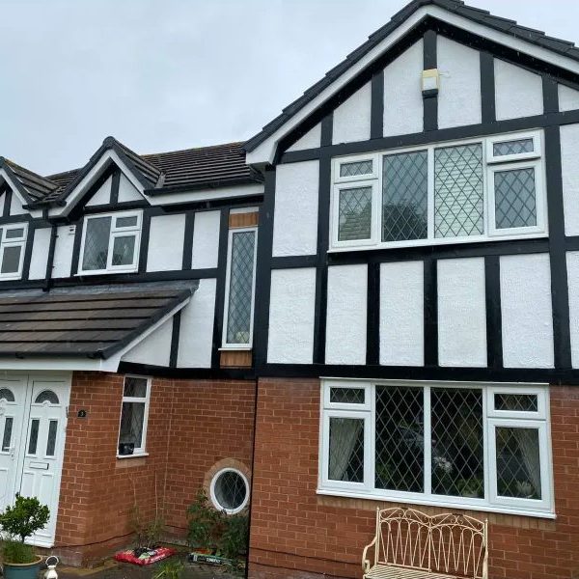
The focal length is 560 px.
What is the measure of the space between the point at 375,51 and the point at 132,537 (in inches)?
306

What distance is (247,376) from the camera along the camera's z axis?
877 centimetres

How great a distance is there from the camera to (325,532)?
684cm

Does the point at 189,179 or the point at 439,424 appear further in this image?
the point at 189,179

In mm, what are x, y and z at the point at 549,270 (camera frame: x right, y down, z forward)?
(2982, -216, 6391)

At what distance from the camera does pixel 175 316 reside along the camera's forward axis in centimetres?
930

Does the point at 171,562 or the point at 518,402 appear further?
the point at 171,562

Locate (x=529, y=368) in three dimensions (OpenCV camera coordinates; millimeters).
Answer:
(2709, 888, 6297)

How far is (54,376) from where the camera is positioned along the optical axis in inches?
321

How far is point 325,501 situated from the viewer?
6930 mm

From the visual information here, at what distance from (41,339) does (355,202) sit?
16.6ft

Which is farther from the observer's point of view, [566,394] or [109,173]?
[109,173]

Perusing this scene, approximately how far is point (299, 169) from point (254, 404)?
3.62 meters

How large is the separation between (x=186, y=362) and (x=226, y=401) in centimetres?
97

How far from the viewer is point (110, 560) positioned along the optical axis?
7.73 metres

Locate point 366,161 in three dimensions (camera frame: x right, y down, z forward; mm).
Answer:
(1053, -1755, 7652)

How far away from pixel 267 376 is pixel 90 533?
3.16 metres

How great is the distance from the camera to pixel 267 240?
7.98 m

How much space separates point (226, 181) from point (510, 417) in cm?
562

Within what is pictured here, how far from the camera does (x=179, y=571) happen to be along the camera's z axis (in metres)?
7.02

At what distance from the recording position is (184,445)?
902cm

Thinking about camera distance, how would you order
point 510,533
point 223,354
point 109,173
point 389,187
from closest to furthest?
point 510,533 < point 389,187 < point 223,354 < point 109,173

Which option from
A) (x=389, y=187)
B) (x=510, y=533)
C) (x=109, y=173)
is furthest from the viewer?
(x=109, y=173)
